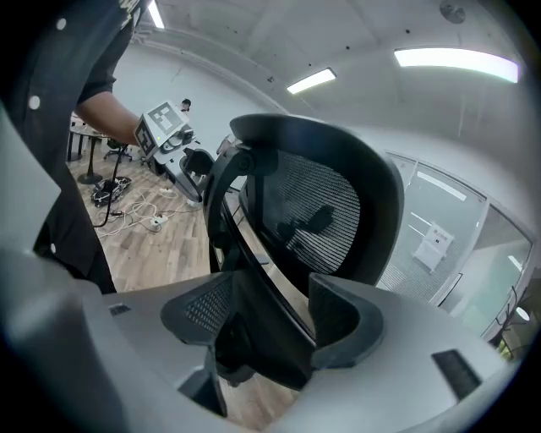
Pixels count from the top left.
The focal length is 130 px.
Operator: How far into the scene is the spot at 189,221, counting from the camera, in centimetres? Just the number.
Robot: 139.8
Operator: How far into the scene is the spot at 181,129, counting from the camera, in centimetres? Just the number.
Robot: 18.0
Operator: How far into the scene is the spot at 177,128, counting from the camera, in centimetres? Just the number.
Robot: 17.3
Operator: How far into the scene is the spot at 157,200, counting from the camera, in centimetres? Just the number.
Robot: 133.9
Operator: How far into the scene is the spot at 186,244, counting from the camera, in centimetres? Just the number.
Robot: 111.1
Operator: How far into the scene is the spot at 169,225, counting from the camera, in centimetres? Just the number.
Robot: 116.8
